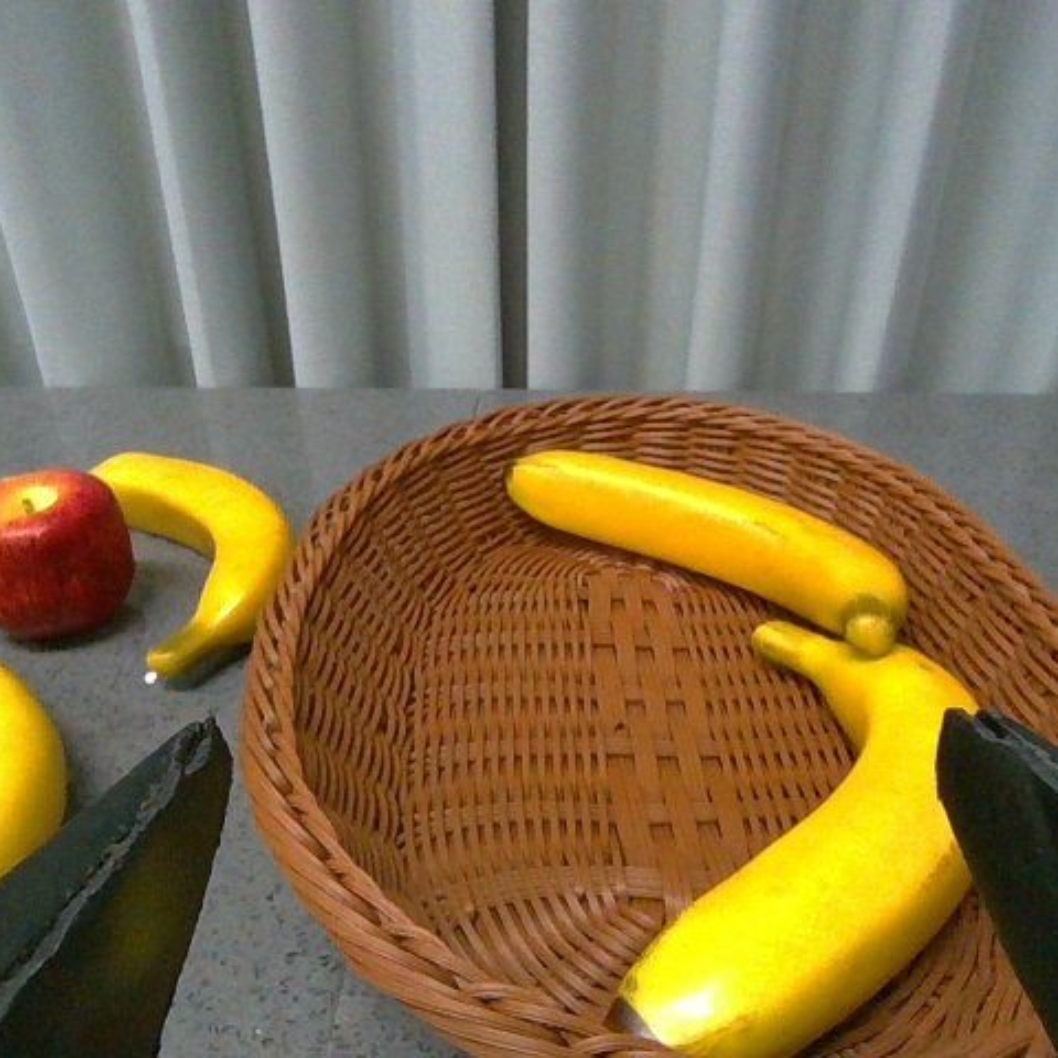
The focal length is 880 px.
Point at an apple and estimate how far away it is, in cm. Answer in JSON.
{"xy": [40, 538], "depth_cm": 35.3}
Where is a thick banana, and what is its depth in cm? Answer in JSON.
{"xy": [761, 545], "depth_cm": 35.4}
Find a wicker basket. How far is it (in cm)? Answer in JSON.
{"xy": [521, 737], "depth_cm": 31.3}
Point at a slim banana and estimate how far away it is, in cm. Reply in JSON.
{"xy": [816, 924], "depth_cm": 20.7}
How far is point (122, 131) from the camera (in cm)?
61.3
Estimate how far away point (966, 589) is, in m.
0.323
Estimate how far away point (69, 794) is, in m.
0.304
